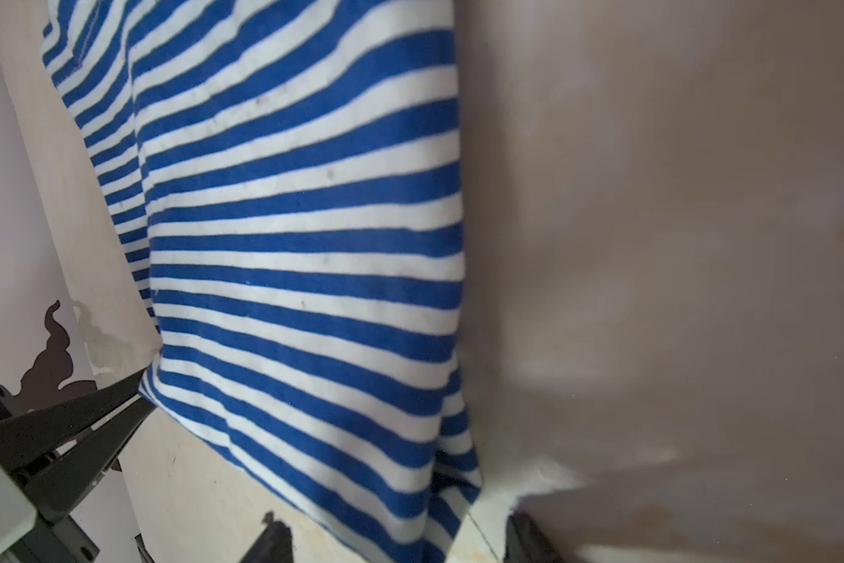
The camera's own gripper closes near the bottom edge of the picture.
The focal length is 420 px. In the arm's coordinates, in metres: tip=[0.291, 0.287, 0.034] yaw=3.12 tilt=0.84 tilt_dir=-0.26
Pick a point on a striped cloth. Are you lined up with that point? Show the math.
Striped cloth: pixel (253, 68)
Spot straight below the gripper: (452, 496)
Offset right in the picture ≈ -0.038 m
Offset up in the picture ≈ 0.094 m
Picture right, in the arm's axes = (cos(yaw), sin(yaw)) = (cos(3.12), sin(3.12)) = (-1.000, 0.022)
Picture up, in the arm's axes = (-sin(yaw), cos(yaw)) = (-0.022, -1.000)
Move = offset right · picture right + offset up · picture up = -0.038 · (-1.000, 0.022) + 0.094 · (-0.022, -1.000) = (0.036, -0.095) m
New position = tip + move = (0.291, 0.287) + (0.036, -0.095) = (0.327, 0.192) m
Length of the move = √(0.036² + (-0.095)²) = 0.102 m
Lined up (within 0.02 m)? 0.102 ≥ 0.02, so no
